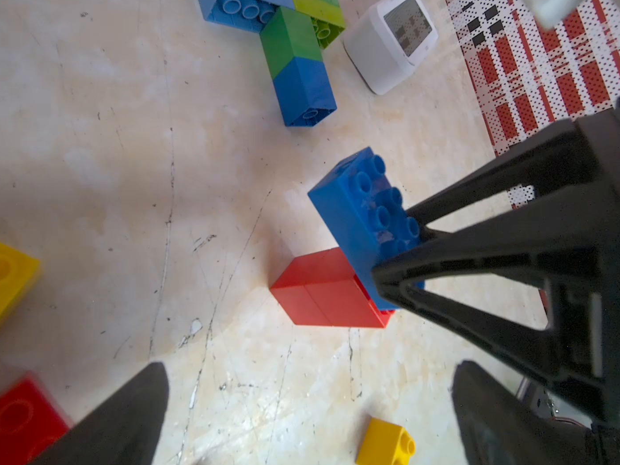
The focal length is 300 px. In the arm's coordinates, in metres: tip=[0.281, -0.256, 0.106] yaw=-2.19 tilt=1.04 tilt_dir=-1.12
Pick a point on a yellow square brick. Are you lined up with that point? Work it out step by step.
Yellow square brick: pixel (386, 453)
Going straight down, the gripper lands at: (201, 363)
Offset right in the image: about 0.128 m
Offset up in the image: about -0.056 m
Image right, in the arm's axes = (cos(yaw), sin(yaw)) = (cos(-2.19), sin(-2.19)) = (-0.580, -0.814)
Image up, in the arm's axes = (-sin(yaw), cos(yaw)) = (0.814, -0.580)
Move = offset right * image right + offset up * image up = 0.128 * (-0.580, -0.814) + (-0.056) * (0.814, -0.580) = (-0.120, -0.072) m
Target = tip + move = (0.281, -0.256) + (-0.120, -0.072) = (0.161, -0.328) m
Length of the move = sqrt((-0.120)^2 + (-0.072)^2) = 0.140 m
Lined up (within 0.02 m)? 0.140 >= 0.02, so no
